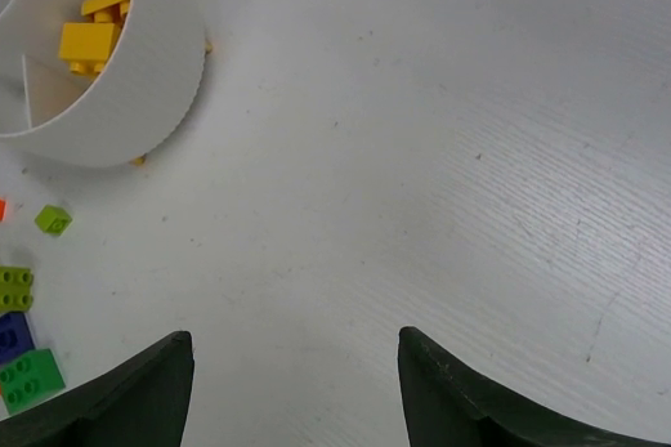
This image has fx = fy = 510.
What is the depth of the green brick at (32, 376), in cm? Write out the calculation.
Actual span ≈ 4.0 cm
Edges: (2, 392), (56, 365)
Span in the image = √((56 - 2)² + (392 - 365)²) = 60 px
Distance from the camera = focal length × actual span / span in the image = 510 × 4.0 / 60 = 34.0 cm
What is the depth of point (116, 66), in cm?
25.2
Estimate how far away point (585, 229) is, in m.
0.270
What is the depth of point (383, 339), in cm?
29.8
